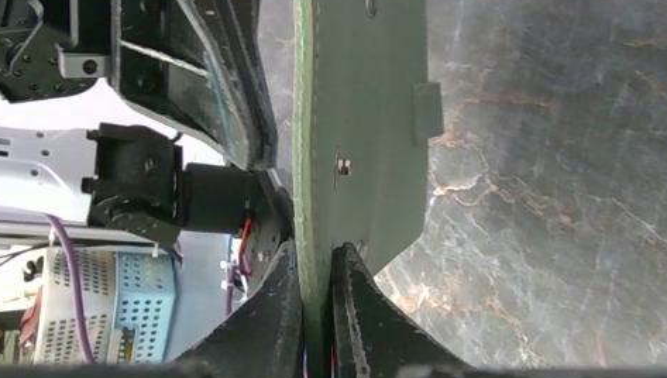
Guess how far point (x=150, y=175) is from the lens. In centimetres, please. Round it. ~50 cm
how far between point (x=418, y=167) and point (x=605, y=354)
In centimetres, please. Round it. ~9 cm
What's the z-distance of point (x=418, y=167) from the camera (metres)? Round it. ~0.20 m
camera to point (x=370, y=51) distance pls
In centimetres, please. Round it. ~16 cm
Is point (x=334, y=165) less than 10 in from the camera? Yes
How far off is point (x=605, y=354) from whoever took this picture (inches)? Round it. ~8 in
